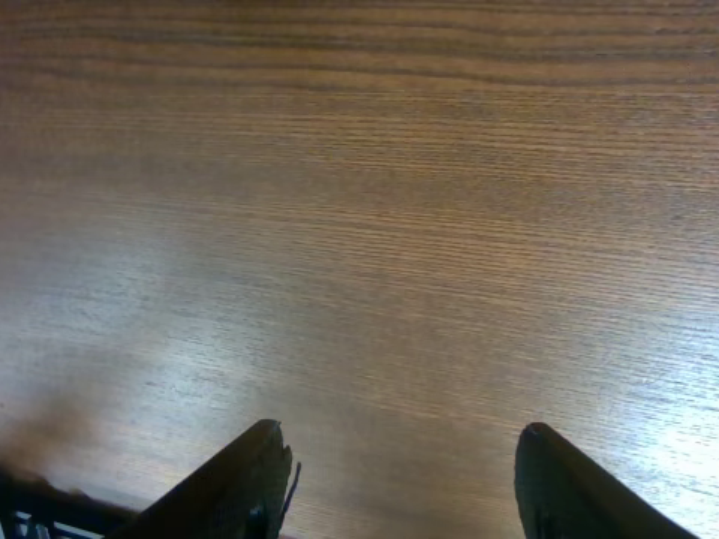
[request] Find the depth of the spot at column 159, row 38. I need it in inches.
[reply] 10.5
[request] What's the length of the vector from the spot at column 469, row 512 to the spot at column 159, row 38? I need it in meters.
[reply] 0.321
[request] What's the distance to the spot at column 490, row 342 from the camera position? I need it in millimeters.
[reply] 251
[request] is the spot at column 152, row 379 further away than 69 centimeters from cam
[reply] no
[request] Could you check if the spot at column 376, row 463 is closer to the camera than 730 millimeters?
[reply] yes
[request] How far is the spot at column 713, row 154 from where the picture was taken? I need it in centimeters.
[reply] 19.1
